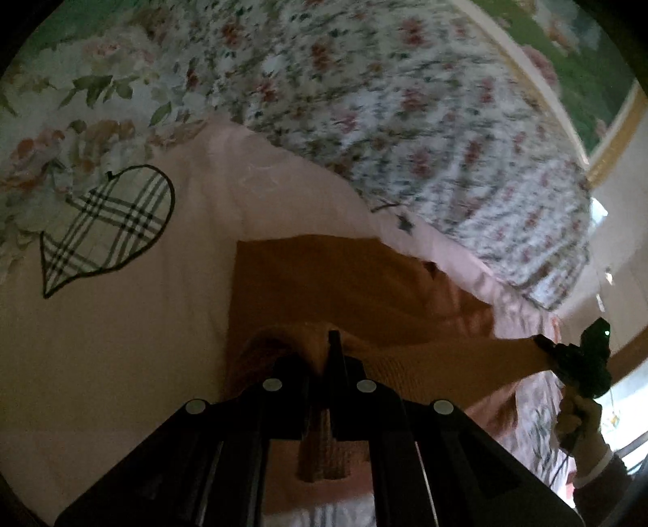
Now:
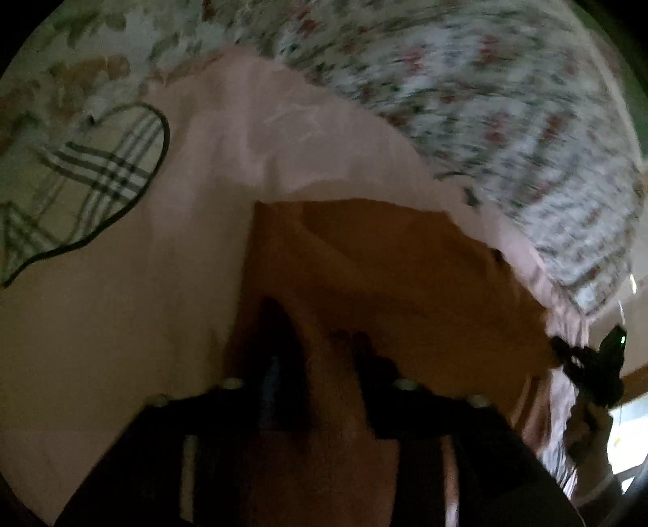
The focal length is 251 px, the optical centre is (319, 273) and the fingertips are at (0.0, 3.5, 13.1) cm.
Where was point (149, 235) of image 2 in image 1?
[164, 266]
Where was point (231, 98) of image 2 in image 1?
[215, 164]
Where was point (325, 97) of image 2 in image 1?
[283, 156]
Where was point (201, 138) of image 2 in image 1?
[197, 196]
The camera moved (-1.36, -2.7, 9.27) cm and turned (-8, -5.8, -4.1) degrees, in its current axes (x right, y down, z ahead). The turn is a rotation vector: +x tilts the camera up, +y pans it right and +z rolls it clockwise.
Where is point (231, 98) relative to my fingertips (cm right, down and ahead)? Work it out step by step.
Match in image 1: (215, 164)
Lens distortion: too large to triangulate
Estimated depth ≈ 18.3 cm
Right of the camera ≈ -8.3 cm
Down from the camera ≈ -16.4 cm
From the fingertips = (right, down, depth) − fingertips = (-8.3, -16.4, 18.3) − (0.0, 3.5, 13.1) = (-8.3, -19.9, 5.2) cm
Between the fingers? no
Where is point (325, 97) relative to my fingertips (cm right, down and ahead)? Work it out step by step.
Match in image 1: (283, 156)
Lens distortion: too large to triangulate
Estimated depth ≈ 24.1 cm
Right of the camera ≈ 0.7 cm
Down from the camera ≈ -20.6 cm
From the fingertips = (right, down, depth) − fingertips = (0.7, -20.6, 24.1) − (0.0, 3.5, 13.1) = (0.7, -24.1, 11.0) cm
Between the fingers? no
